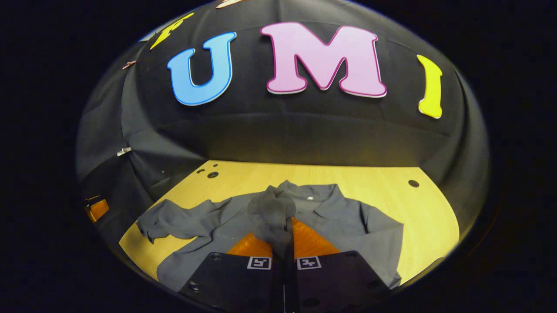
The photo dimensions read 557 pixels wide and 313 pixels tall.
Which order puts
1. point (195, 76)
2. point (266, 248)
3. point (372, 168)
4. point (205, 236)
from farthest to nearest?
point (372, 168), point (195, 76), point (205, 236), point (266, 248)

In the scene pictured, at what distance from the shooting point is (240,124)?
476mm

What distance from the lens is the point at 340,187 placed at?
16.45 inches

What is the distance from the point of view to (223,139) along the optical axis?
0.539 m

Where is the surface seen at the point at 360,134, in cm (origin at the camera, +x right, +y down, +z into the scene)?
(28.0, -10.0, 41.7)

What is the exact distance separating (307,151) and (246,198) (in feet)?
0.958

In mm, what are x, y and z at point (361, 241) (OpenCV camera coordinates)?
(179, 202, 214)

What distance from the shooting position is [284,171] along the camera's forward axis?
0.541 meters

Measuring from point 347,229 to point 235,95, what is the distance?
0.542m

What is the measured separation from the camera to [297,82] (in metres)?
0.341

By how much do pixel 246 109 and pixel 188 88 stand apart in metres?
0.251

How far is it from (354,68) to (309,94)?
0.174 metres

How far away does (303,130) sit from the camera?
1.491ft

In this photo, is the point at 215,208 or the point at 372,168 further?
the point at 372,168

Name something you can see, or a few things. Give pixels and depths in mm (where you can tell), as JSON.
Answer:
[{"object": "table", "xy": [427, 208]}, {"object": "garment", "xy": [347, 218], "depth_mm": 292}, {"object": "bunched sleeve", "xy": [273, 208]}]

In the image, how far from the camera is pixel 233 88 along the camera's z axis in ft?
1.255

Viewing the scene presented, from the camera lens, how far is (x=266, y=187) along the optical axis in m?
0.463

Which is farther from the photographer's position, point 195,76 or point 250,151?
point 250,151
